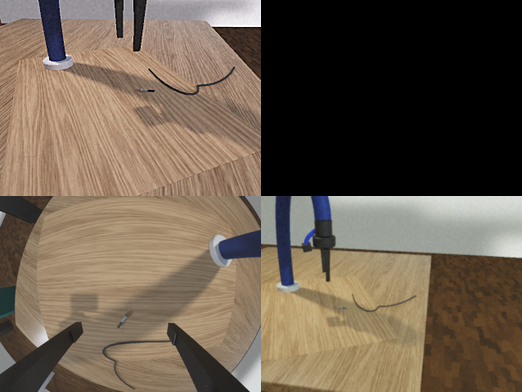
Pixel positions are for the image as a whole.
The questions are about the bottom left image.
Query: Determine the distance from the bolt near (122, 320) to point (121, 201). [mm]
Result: It comes to 280 millimeters.
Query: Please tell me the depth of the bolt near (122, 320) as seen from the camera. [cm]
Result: Close to 21.5 centimeters.
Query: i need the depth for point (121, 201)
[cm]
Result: About 17.6 centimeters from the camera.
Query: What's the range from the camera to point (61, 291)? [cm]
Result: Around 21.1 centimeters.
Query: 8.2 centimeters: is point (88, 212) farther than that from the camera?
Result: yes
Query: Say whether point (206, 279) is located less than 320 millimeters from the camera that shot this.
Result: yes
